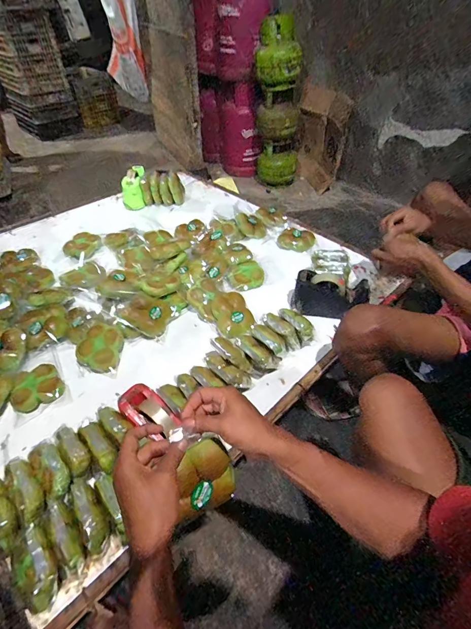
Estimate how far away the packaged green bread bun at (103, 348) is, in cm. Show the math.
Edge pixels: (99, 322), (100, 373)
Actual size ~ 12.7 cm
Apparent size = sqrt((100 - 99)**2 + (373 - 322)**2) = 51 px
Focal length ~ 330 px
Depth = focal length * actual size / apparent size = 330 * 12.7 / 51 = 82.2 cm
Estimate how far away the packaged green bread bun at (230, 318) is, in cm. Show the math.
Edge pixels: (219, 292), (240, 334)
Actual size ~ 13.0 cm
Apparent size = sqrt((240 - 219)**2 + (334 - 292)**2) = 47 px
Depth = focal length * actual size / apparent size = 330 * 13.0 / 47 = 91.3 cm
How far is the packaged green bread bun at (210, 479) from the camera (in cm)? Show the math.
Edge pixels: (215, 438), (181, 523)
Actual size ~ 12.2 cm
Apparent size = sqrt((215 - 181)**2 + (523 - 438)**2) = 92 px
Depth = focal length * actual size / apparent size = 330 * 12.2 / 92 = 43.8 cm
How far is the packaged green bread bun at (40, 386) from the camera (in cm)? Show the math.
Edge pixels: (9, 400), (60, 376)
Actual size ~ 12.9 cm
Apparent size = sqrt((60 - 9)**2 + (400 - 376)**2) = 56 px
Depth = focal length * actual size / apparent size = 330 * 12.9 / 56 = 76.0 cm
